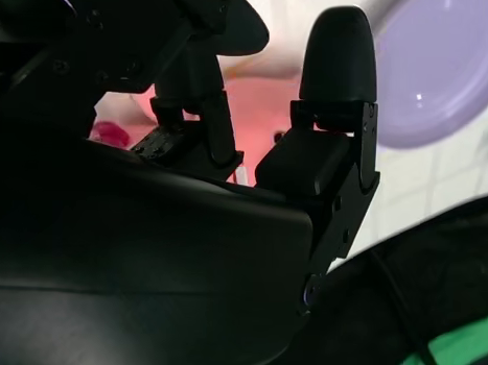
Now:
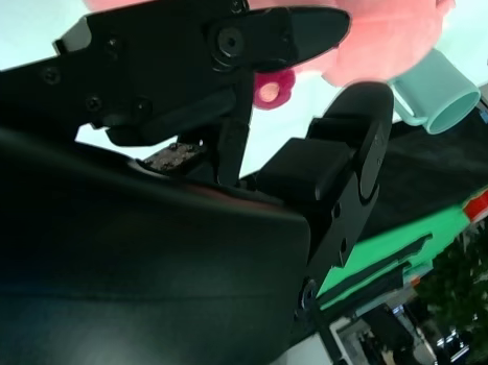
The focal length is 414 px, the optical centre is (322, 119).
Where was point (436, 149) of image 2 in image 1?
out of view
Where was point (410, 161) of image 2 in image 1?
out of view
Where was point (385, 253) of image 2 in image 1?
out of view
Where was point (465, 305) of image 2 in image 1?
out of view
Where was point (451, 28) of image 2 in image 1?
out of view
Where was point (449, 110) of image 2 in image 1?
out of view
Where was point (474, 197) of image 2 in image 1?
out of view
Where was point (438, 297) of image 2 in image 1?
out of view
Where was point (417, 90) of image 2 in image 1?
out of view
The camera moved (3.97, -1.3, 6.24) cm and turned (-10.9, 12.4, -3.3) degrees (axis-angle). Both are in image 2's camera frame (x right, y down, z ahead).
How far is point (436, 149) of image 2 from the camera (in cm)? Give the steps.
Match in image 1: out of view, so can't triangulate
Estimated depth ≈ 96.7 cm
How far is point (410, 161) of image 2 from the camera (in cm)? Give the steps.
Match in image 1: out of view, so can't triangulate
Estimated depth ≈ 94.3 cm
